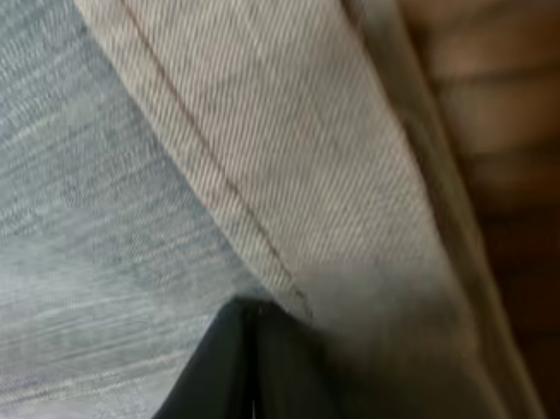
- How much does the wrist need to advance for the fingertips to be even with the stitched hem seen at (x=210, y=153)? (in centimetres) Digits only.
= 1
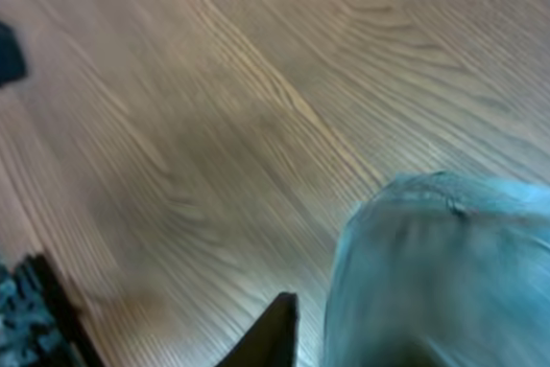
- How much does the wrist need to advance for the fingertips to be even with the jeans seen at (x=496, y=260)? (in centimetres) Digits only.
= 15
